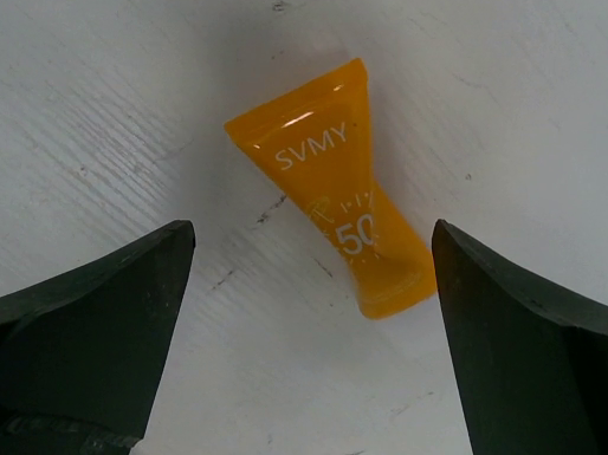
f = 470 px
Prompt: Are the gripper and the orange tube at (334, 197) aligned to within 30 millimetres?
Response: yes

